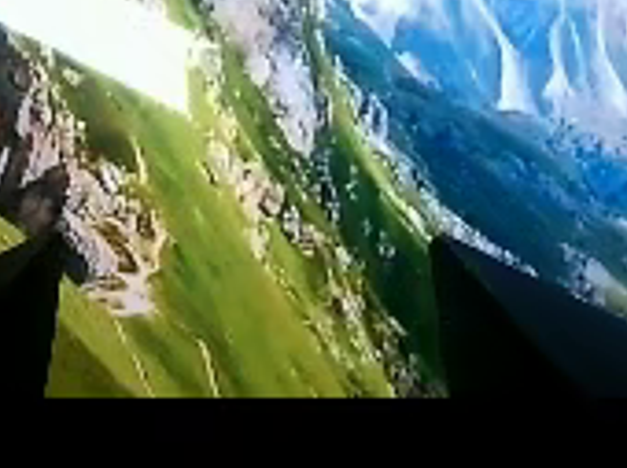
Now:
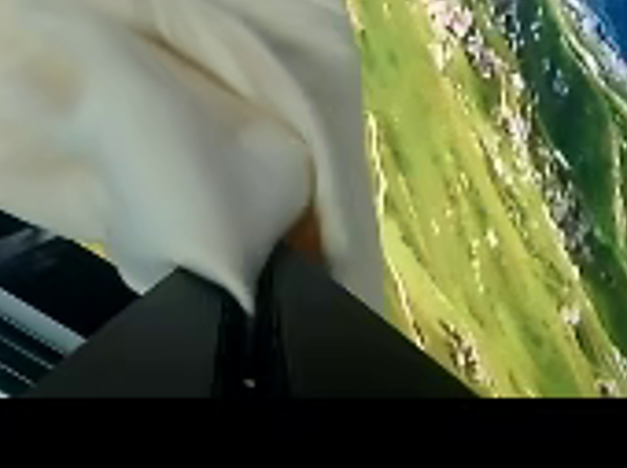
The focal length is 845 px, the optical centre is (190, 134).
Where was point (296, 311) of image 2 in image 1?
on the gripper
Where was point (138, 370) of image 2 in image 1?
on the gripper
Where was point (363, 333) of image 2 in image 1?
on the gripper
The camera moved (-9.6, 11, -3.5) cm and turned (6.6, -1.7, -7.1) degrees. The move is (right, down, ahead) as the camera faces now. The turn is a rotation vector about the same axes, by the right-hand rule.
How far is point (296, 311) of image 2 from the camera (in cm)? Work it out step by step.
Match in image 1: it moves with the camera, so can't triangulate
Depth ≈ 13.0 cm
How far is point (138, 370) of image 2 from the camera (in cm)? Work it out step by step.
Match in image 1: it moves with the camera, so can't triangulate
Depth ≈ 10.8 cm
